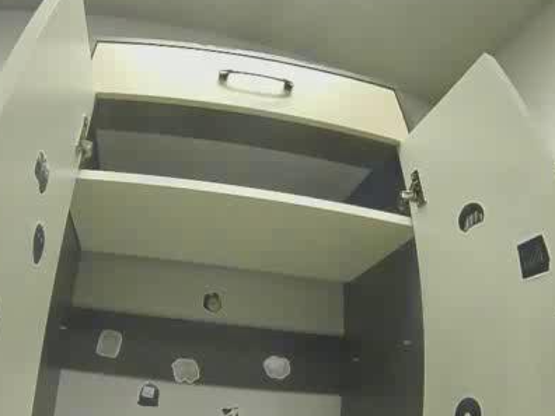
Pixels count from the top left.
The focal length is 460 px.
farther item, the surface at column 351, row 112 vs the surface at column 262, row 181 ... The surface at column 262, row 181.
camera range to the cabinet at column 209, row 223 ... 64.8 centimetres.
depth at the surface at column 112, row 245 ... 71.5 centimetres.
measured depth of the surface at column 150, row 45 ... 70.6 centimetres.
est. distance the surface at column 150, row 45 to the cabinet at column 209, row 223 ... 36.5 centimetres.
